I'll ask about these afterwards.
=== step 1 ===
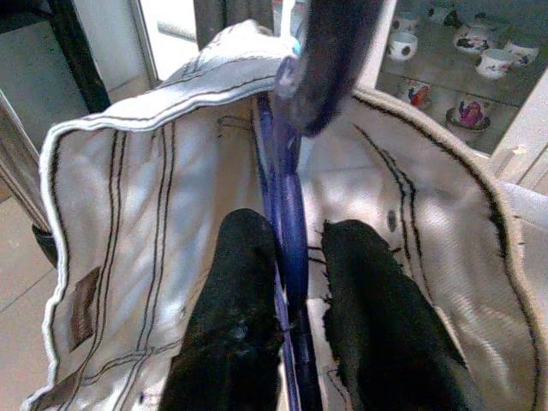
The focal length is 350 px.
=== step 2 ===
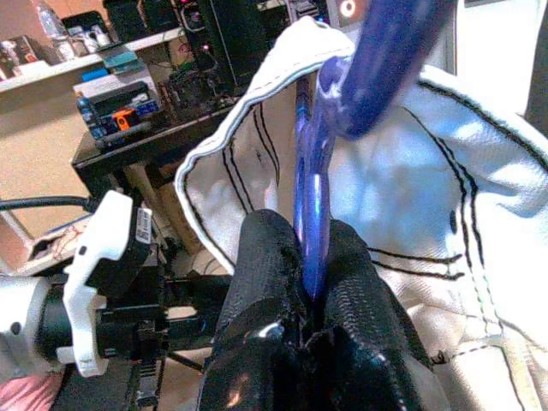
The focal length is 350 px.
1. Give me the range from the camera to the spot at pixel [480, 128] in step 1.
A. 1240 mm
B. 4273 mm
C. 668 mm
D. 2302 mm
C.
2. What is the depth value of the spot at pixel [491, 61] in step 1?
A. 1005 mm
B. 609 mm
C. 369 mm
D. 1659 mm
B.
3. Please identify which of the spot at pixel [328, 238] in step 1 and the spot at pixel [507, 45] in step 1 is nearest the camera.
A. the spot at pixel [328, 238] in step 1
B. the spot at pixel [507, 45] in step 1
A.
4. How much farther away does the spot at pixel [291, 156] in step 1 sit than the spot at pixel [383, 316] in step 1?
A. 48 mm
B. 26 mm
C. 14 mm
B.
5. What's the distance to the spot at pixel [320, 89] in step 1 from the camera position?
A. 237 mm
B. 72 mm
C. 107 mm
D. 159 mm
B.
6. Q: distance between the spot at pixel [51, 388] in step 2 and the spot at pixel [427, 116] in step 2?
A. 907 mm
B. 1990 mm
A.
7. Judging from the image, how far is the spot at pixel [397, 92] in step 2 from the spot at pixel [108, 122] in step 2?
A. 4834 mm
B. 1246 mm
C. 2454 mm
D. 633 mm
B.
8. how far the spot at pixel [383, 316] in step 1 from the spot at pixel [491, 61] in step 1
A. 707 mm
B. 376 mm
A.
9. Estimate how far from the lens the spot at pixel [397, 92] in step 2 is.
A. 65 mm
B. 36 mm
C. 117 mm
A.
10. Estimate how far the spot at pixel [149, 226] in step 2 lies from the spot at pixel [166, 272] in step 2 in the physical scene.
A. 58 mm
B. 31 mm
A.
